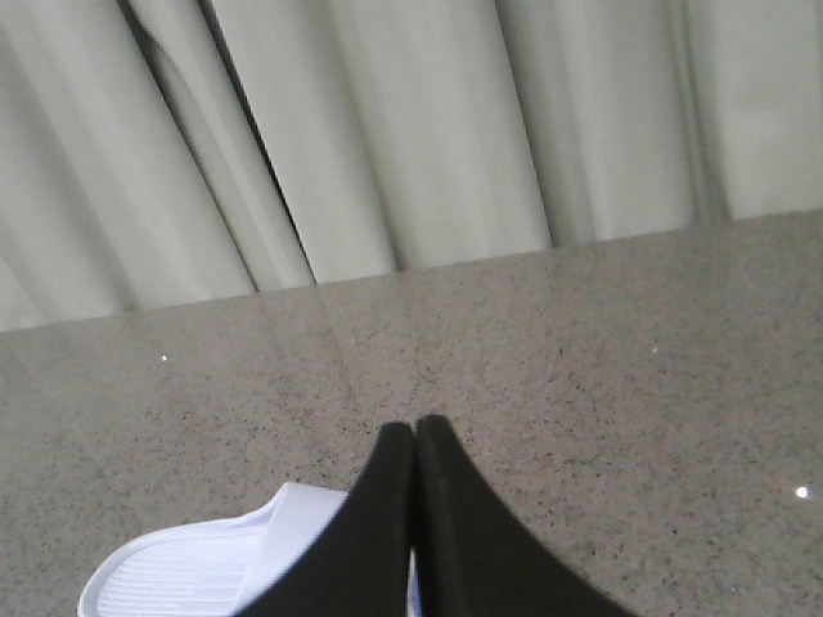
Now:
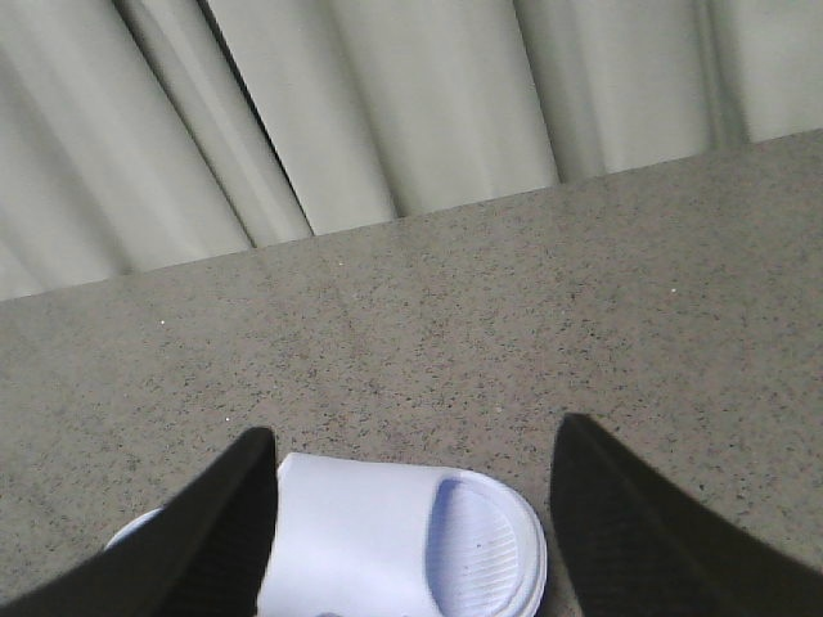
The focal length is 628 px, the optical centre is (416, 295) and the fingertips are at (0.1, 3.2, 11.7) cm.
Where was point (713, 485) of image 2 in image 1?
[685, 530]
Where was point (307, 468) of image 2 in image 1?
[302, 497]
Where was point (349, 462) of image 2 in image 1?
[340, 492]
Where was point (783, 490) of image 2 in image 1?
[751, 537]
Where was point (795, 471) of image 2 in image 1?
[762, 519]
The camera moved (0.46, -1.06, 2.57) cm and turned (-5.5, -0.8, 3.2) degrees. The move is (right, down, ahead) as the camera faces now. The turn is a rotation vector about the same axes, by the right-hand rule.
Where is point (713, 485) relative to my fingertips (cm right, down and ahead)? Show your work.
In image 1: (685, 530)
Lens distortion: small
Without the rotation = (685, 530) rotated by (5.5, 0.8, -3.2) degrees = (698, 450)
Parallax in y = 450 − 485 = -35 px
Pixels from centre = 450 − 295 = 155 px
Depth = (focal length × move down − pixels from centre × move ahead) / parallax = (628 × (-1.06) − 155 × 2.57) / (-35) = (-665.68 − 398.35) / (-35) = -1064.03 / (-35) = 30.4 cm
Right of the camera = (x − centre x) × depth / focal length = (713 − 416) × 30.4 / 628 = 14.4 cm
Down from the camera = (y − centre y) × depth / focal length = (485 − 295) × 30.4 / 628 = 9.2 cm
From the fingertips = (right, down, depth) − fingertips = (14.4, 9.2, 30.4) − (0.1, 3.2, 11.7) = (14.3, 6.0, 18.7) cm
Between the fingers? no
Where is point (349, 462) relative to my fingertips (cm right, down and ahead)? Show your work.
In image 1: (340, 492)
Lens distortion: small
Without the rotation = (340, 492) rotated by (5.5, 0.8, -3.2) degrees = (360, 431)
Parallax in y = 431 − 462 = -31 px
Pixels from centre = 431 − 295 = 136 px
Depth = (focal length × move down − pixels from centre × move ahead) / parallax = (628 × (-1.06) − 136 × 2.57) / (-31) = (-665.68 − 349.52) / (-31) = -1015.2 / (-31) = 32.7 cm
Right of the camera = (x − centre x) × depth / focal length = (349 − 416) × 32.7 / 628 = -3.5 cm
Down from the camera = (y − centre y) × depth / focal length = (462 − 295) × 32.7 / 628 = 8.7 cm
From the fingertips = (right, down, depth) − fingertips = (-3.5, 8.7, 32.7) − (0.1, 3.2, 11.7) = (-3.6, 5.5, 21.0) cm
Between the fingers? no
